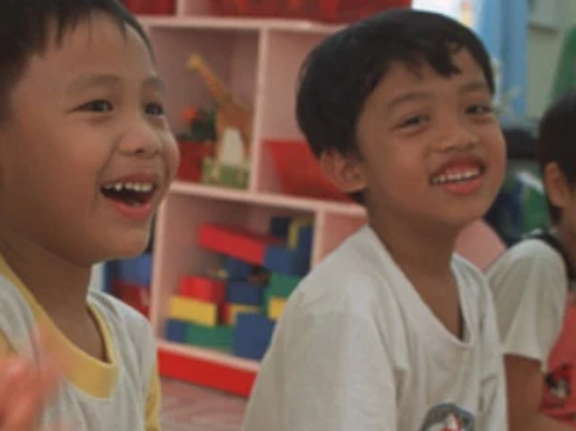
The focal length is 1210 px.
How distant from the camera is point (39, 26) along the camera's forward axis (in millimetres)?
950

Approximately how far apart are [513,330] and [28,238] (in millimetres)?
778

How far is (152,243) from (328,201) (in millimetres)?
467

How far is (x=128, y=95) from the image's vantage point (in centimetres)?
97

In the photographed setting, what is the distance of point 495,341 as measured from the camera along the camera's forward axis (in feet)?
4.52

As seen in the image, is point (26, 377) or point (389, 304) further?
point (389, 304)

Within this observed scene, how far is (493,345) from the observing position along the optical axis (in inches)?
54.1

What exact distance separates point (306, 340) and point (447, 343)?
16cm

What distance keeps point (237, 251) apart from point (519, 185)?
0.79m

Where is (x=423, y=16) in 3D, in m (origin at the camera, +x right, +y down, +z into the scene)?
(0.15, -0.22, 1.38)

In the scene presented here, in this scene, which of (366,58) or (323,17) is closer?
(366,58)

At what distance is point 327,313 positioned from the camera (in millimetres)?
1212

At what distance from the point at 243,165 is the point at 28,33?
5.55 feet

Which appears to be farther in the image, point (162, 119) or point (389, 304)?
point (389, 304)

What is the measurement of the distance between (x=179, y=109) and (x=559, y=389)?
1.38 metres

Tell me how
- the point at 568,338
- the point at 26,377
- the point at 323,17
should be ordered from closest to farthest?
the point at 26,377
the point at 568,338
the point at 323,17

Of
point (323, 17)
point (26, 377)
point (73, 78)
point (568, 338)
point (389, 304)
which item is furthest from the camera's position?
point (323, 17)

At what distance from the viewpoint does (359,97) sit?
1.33 m

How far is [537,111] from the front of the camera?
5196 millimetres

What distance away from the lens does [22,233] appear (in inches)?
37.6

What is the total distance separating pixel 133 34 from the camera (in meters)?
0.99

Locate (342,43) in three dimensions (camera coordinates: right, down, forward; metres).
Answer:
(0.06, -0.19, 1.37)

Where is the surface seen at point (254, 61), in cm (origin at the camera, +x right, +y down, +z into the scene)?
(-8, -36, 283)
